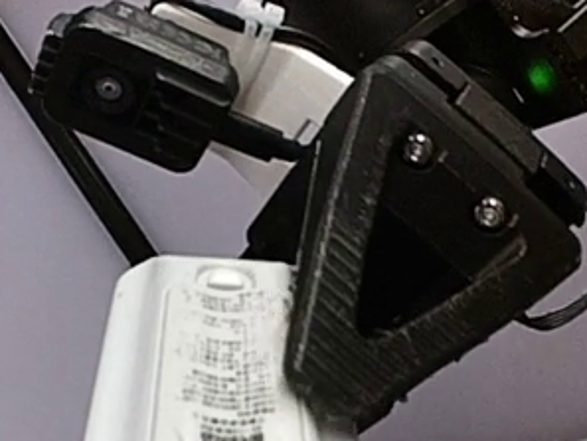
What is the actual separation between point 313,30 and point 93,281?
0.725m

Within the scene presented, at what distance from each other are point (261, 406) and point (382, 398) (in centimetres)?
2.0

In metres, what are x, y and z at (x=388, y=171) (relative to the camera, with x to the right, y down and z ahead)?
(0.020, -0.011, 0.145)

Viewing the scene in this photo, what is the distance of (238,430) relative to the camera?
100mm

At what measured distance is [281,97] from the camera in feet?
0.654

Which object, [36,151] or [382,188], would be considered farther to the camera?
[36,151]

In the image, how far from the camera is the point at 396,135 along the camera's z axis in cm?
14.2

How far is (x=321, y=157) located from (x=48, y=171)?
85.2 centimetres

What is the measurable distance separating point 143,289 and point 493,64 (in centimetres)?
18.9

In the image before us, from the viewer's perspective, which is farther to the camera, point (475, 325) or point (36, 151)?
point (36, 151)

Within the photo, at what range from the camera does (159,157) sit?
0.192 meters

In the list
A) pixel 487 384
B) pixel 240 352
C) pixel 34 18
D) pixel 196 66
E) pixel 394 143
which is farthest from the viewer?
pixel 34 18

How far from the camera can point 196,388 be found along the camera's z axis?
0.353 feet

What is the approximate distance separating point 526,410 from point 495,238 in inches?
29.69

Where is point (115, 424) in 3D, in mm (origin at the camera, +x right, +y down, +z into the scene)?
(-28, 32, 101)

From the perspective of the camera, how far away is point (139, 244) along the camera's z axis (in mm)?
957

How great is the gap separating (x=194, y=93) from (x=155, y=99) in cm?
1.1

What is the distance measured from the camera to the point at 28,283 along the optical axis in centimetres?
81.0

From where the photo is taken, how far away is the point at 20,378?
29.14 inches

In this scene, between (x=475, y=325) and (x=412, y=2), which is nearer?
(x=475, y=325)

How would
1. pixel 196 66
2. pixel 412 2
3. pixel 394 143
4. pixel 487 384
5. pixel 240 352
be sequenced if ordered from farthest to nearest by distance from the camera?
pixel 487 384
pixel 412 2
pixel 196 66
pixel 394 143
pixel 240 352

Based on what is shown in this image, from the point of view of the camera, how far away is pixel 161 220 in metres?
0.950

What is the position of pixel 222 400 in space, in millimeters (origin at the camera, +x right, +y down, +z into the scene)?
(-11, 29, 106)
